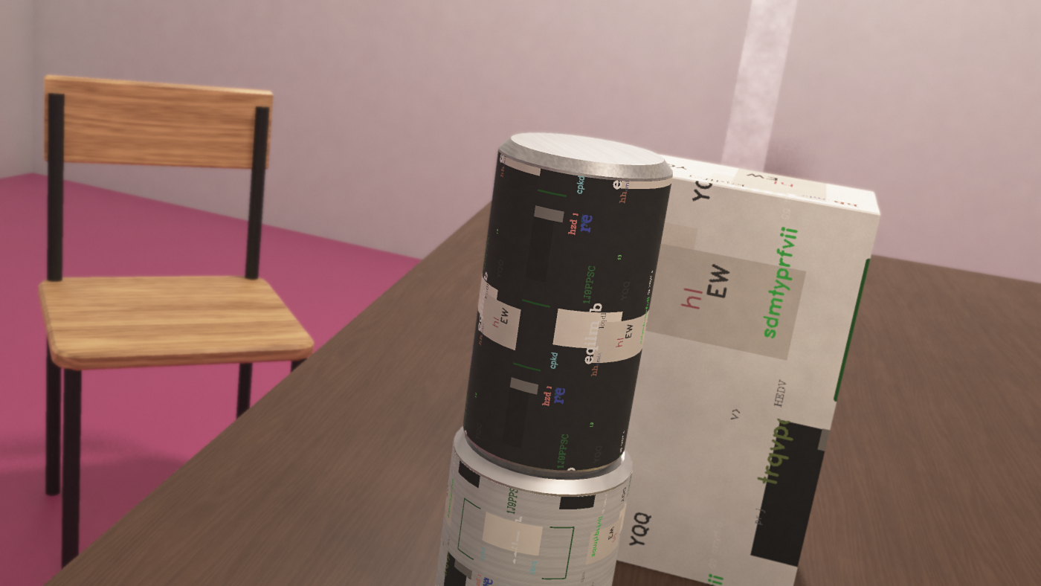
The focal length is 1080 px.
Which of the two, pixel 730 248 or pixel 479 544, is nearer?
pixel 479 544

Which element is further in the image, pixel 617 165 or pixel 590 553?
pixel 590 553

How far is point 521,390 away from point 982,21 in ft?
11.51

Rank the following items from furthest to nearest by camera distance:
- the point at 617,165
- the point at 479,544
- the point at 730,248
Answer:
1. the point at 730,248
2. the point at 479,544
3. the point at 617,165

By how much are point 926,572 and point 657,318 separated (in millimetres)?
228

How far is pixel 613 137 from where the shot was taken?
3920 millimetres

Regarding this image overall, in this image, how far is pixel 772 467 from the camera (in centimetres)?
53.9

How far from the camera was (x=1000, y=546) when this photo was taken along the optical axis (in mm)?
651

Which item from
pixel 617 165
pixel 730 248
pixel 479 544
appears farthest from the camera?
pixel 730 248

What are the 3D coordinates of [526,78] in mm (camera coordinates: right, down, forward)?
(21, -789, 3972)

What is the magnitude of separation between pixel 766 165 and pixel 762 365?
3363mm

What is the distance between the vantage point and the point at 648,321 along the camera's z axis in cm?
53.7

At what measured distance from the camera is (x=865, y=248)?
19.70 inches

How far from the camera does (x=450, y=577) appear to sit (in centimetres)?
43.7

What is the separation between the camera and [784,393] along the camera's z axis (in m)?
0.53

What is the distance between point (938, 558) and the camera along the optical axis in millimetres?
625

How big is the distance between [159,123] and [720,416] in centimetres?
178.0

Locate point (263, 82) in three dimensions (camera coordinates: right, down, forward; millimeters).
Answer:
(-1027, -840, 4318)

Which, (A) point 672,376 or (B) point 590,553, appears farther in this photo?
(A) point 672,376

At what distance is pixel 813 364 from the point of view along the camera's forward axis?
1.707ft

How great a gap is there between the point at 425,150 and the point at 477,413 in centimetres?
381.1

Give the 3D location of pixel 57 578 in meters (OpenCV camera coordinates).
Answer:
(-0.211, 0.131, 0.493)

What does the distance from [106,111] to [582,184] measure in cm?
186.7
